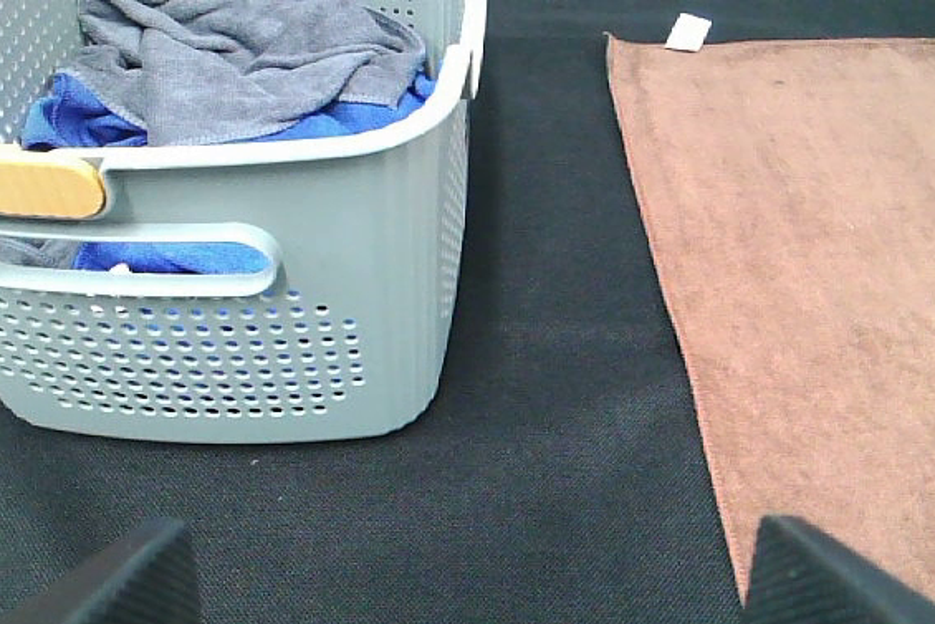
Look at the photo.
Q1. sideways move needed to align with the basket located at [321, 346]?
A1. 0.063 m left

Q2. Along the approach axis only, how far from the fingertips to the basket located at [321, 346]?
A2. about 0.237 m

